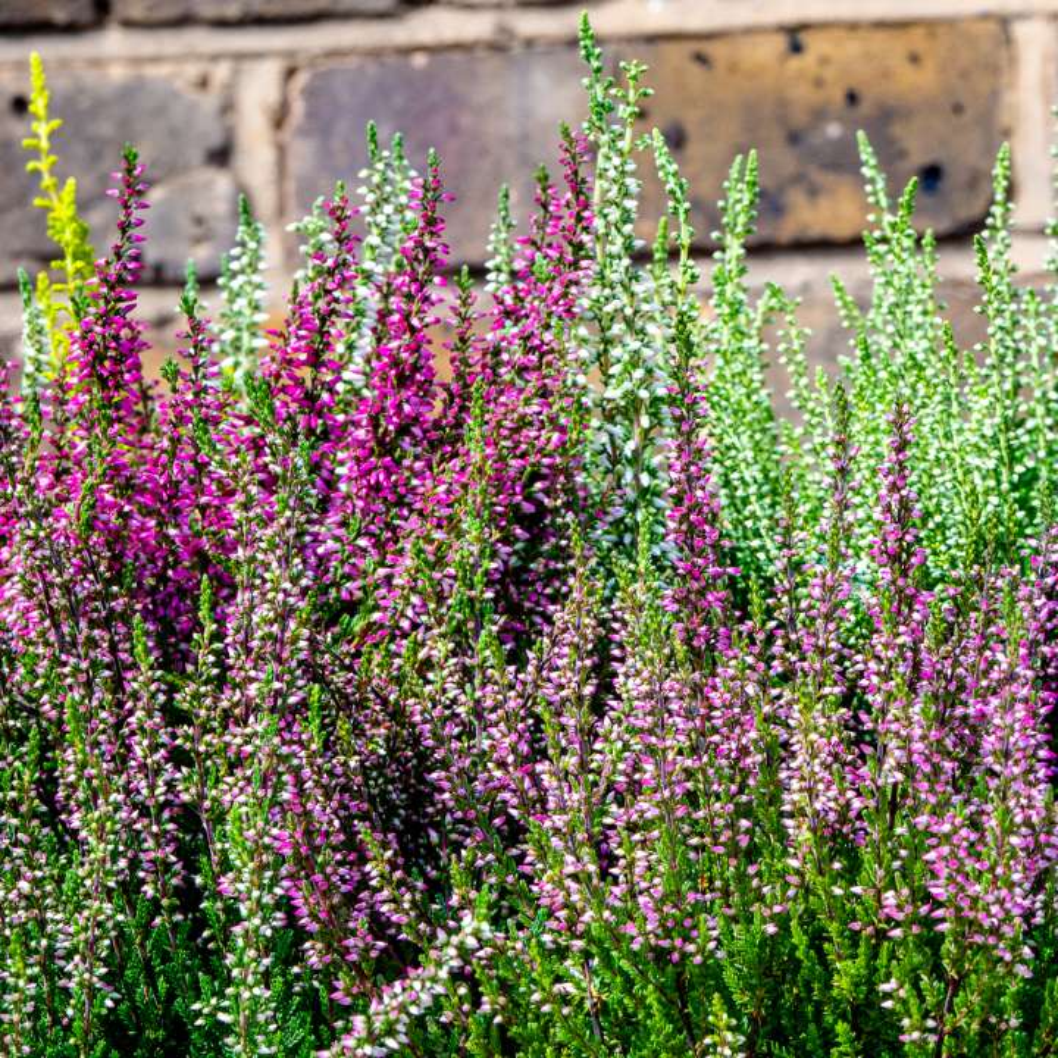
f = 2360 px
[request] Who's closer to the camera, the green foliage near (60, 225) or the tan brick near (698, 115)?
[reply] The green foliage sits closer.
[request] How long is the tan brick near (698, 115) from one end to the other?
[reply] I'd guess 8.7 in.
